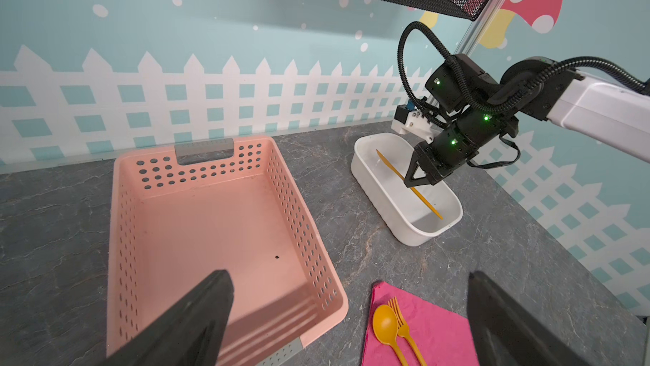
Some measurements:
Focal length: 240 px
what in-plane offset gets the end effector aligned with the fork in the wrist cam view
3.4 in right, then 11.7 in down
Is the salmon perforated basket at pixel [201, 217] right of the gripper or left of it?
Left
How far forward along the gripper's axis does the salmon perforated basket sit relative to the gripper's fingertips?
9.1 in
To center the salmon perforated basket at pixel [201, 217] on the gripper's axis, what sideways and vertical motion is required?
8.9 in left, then 6.7 in down
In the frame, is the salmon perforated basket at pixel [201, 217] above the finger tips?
Yes
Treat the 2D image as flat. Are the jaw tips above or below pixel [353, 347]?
Above
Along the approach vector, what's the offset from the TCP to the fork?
5.6 in
